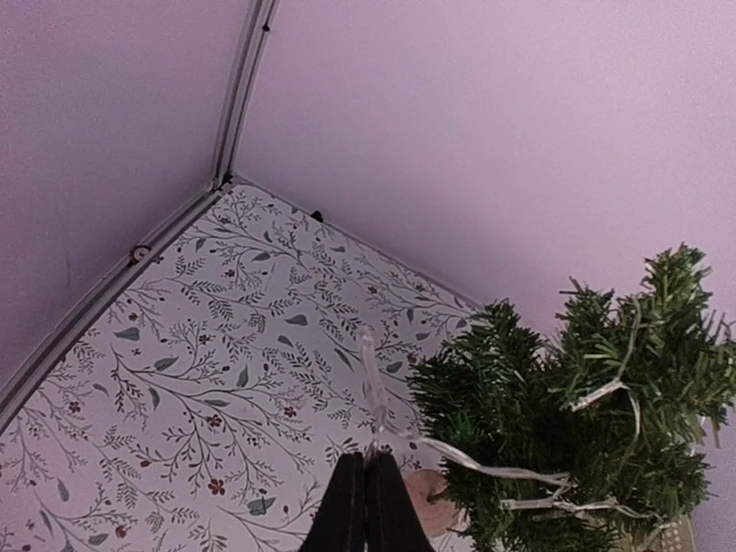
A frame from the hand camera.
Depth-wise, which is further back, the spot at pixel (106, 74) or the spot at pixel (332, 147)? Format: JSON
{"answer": "spot at pixel (332, 147)"}
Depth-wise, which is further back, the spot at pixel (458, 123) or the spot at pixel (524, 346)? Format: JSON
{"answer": "spot at pixel (458, 123)"}
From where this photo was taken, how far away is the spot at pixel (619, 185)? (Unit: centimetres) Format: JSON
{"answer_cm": 49.8}
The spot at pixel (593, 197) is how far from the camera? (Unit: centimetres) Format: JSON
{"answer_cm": 52.4}
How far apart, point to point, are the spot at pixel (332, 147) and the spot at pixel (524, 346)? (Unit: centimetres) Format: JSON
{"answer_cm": 46.7}
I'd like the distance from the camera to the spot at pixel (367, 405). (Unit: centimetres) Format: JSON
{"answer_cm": 48.1}
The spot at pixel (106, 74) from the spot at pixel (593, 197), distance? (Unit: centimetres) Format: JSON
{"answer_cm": 65.5}
